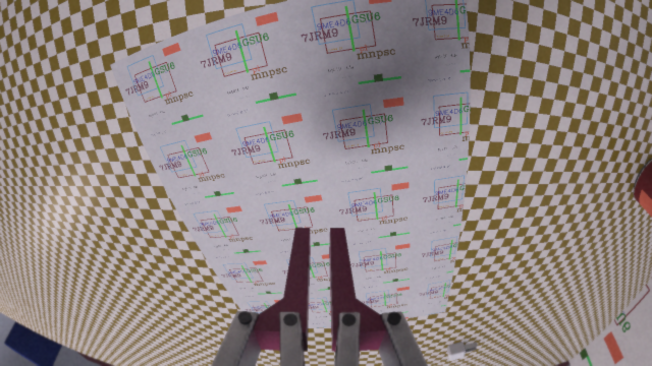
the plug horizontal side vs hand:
Right.
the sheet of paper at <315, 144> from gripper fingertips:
0.065 m.
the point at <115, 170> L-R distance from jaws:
Left: 0.156 m.
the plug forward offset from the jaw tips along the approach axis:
0.045 m.
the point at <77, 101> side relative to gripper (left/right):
Left.
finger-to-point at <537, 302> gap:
0.327 m.
